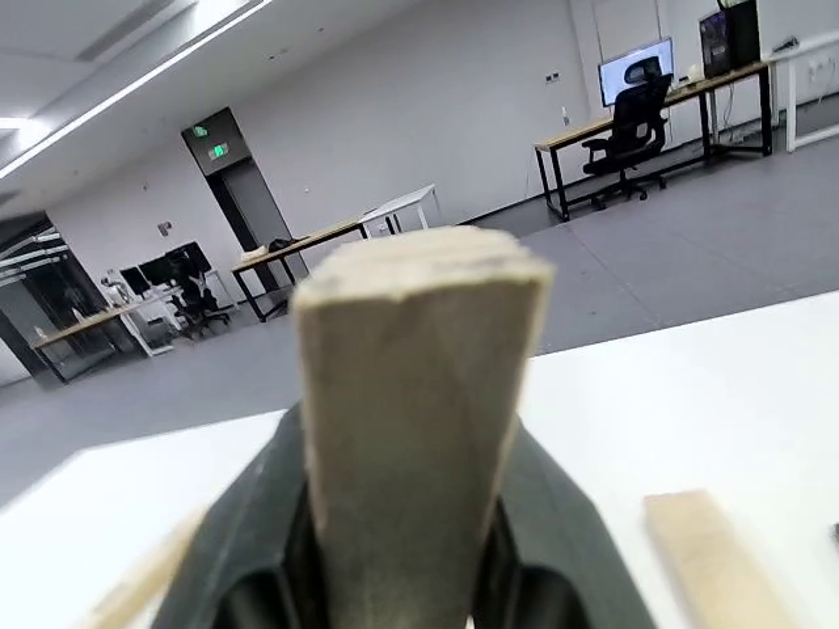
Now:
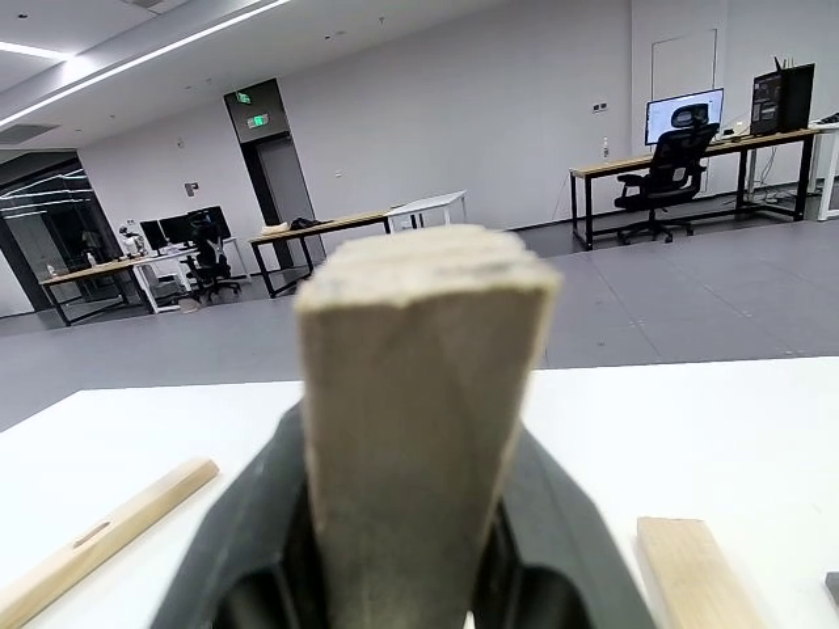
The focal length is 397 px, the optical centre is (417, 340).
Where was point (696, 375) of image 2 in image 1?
[680, 336]
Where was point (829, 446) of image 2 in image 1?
[819, 387]
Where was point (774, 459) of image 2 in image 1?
[766, 410]
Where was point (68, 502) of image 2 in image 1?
[87, 569]
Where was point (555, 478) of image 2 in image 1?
on the gripper
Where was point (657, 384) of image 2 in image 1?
[643, 352]
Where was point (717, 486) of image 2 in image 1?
[714, 447]
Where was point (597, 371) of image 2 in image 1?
[583, 349]
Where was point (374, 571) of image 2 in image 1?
on the gripper
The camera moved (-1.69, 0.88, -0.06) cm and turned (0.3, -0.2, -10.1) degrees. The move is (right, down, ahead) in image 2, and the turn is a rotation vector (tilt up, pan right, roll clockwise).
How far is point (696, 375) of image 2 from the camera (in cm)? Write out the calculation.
Same point in image 1: (680, 336)
Lens distortion: small
Corrected for the turn = (680, 336) rotated by (-0.3, 0.2, 10.1) degrees = (678, 384)
Shift in x = 678 - 696 = -18 px
Pixels from centre = 678 - 417 = 261 px
Depth = (focal length * move right - pixels from centre * move ahead) / shift = (397 * (-1.69) - 261 * (-0.06)) / (-18) = (-670.93 - (-15.66)) / (-18) = -655.27 / (-18) = 36.4 cm
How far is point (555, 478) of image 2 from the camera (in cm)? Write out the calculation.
Same point in image 1: it moves with the camera, so can't triangulate
Depth: about 6.4 cm
